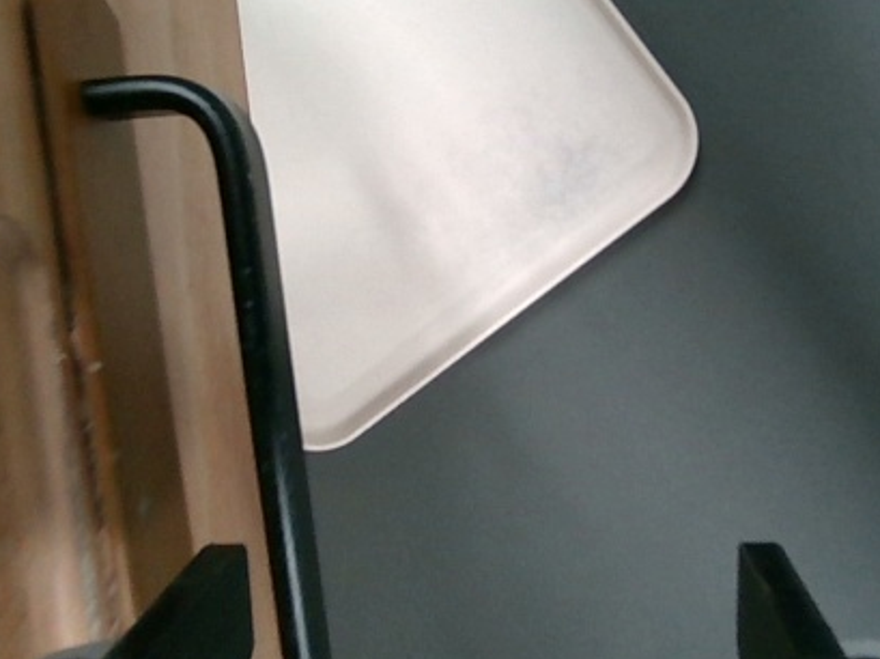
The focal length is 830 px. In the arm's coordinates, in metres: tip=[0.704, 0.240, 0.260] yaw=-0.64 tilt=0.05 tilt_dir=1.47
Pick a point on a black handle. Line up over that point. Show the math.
Black handle: pixel (128, 95)
Spot straight below the gripper: (535, 332)
Gap right in the picture ≈ -0.067 m
Gap up in the picture ≈ 0.088 m
Picture right, in the arm's axes = (cos(yaw), sin(yaw)) = (cos(-0.64), sin(-0.64)) = (0.802, -0.597)
Picture up, in the arm's axes = (-sin(yaw), cos(yaw)) = (0.597, 0.802)
Move = gap right * picture right + gap up * picture up = -0.067 * (0.802, -0.597) + 0.088 * (0.597, 0.802) = (-0.001, 0.111) m
Target = tip + move = (0.704, 0.240) + (-0.001, 0.111) = (0.703, 0.351) m
Length of the move = sqrt((-0.001)^2 + 0.111^2) = 0.111 m
Lined up to begin with (within 0.02 m)? 0.111 >= 0.02, so no
